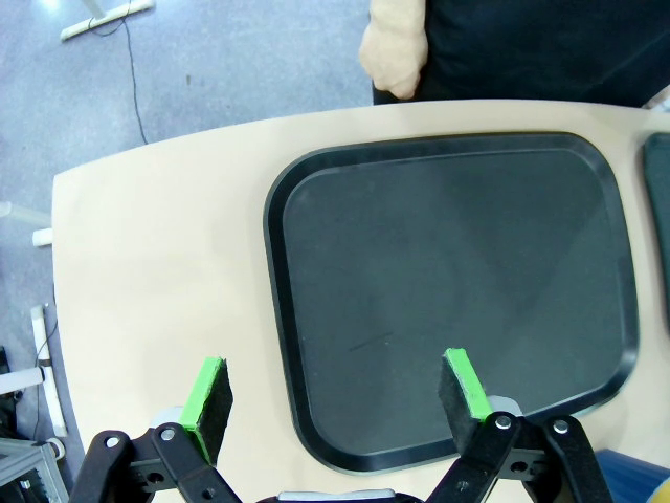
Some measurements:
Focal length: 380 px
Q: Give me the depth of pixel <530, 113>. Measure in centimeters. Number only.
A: 32.0
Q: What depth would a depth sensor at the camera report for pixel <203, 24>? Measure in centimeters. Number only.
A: 123.4
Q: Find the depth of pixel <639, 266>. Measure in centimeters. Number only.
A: 31.1
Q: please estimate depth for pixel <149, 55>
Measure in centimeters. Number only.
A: 121.5
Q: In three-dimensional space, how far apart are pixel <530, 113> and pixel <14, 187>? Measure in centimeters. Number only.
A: 174.2
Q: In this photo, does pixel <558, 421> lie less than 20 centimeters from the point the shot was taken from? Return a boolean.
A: True
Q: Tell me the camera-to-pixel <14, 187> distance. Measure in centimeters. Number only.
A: 114.9
